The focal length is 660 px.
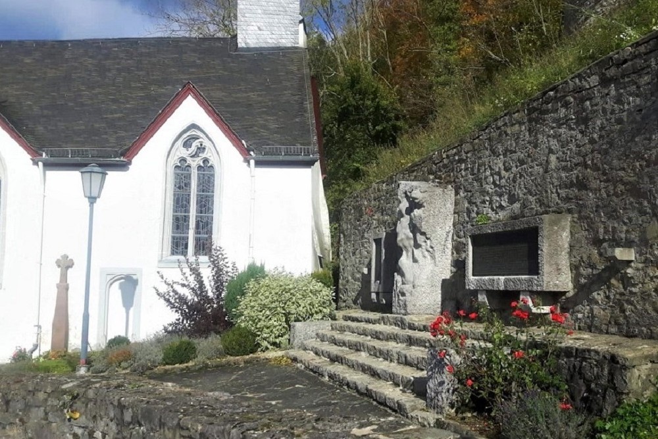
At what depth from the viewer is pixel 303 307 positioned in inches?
469

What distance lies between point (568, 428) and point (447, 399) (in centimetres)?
127

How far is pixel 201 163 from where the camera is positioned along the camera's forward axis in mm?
16359

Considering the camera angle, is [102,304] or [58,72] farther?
[58,72]

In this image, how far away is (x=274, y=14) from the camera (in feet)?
67.1

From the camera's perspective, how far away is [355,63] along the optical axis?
2239 centimetres

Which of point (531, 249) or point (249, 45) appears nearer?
point (531, 249)

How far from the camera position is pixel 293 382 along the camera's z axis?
8.70 meters

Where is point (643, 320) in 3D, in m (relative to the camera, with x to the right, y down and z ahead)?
(2.83, 0.91, 5.94)

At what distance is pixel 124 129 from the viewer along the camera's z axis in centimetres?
1669

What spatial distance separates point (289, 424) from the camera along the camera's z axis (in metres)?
4.92

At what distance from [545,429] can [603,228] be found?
2734 millimetres

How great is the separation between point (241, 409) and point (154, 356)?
681cm

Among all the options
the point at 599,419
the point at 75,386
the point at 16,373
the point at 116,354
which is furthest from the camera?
the point at 116,354

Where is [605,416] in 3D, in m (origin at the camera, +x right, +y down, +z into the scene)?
(2.03, 1.45, 4.87)

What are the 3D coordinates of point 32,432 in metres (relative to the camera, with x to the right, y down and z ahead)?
(-3.28, 2.35, 7.32)

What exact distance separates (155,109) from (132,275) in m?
4.54

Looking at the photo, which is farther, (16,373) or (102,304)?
(102,304)

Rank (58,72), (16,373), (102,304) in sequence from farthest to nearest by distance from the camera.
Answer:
(58,72) → (102,304) → (16,373)

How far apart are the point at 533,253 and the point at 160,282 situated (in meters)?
10.3

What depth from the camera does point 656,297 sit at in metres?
5.86

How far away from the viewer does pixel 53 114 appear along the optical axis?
1712 centimetres

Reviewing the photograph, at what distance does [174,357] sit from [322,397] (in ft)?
15.8
